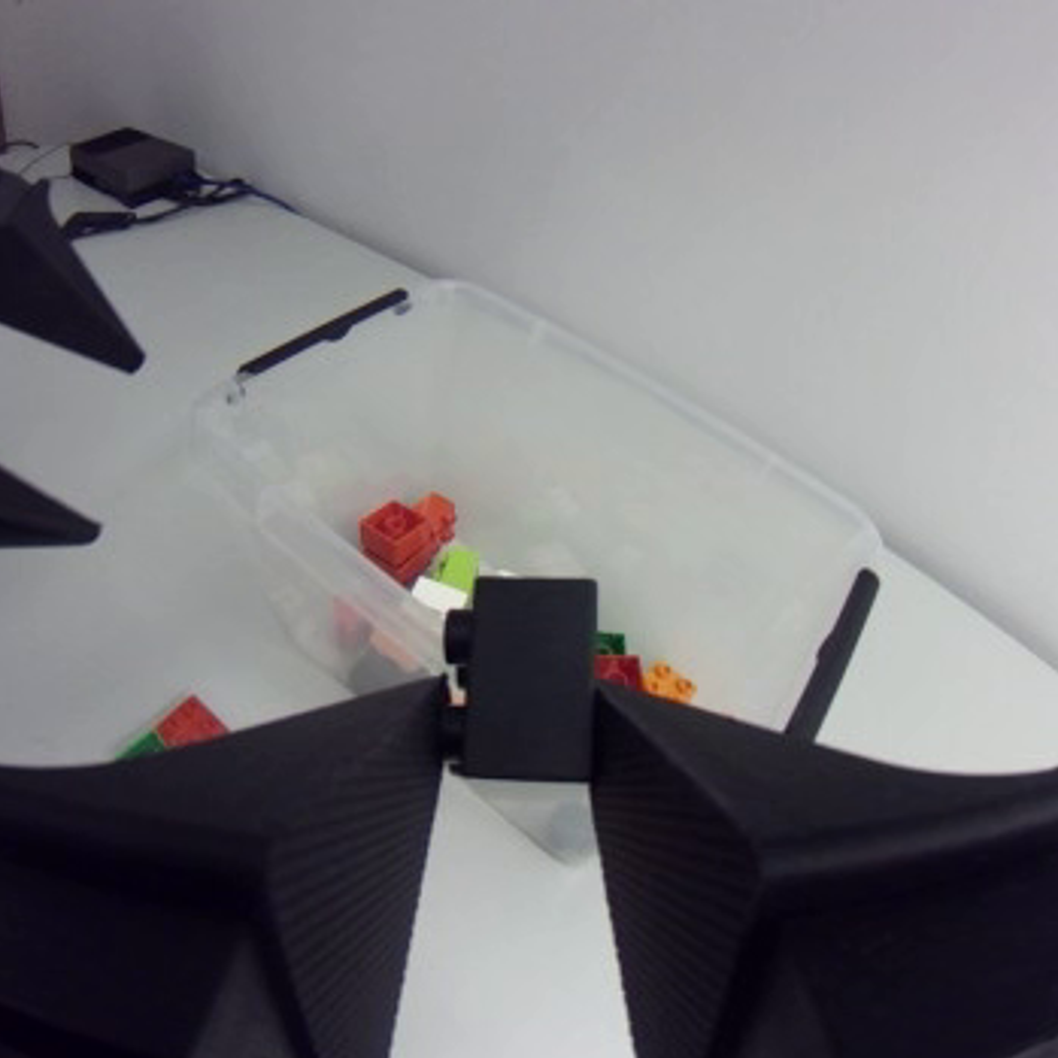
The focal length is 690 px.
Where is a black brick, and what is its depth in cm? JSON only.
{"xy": [529, 650], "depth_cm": 10.0}
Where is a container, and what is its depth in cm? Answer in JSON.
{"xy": [583, 377], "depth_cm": 35.8}
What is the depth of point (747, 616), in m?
0.362
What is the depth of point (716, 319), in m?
0.568
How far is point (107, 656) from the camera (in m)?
0.368
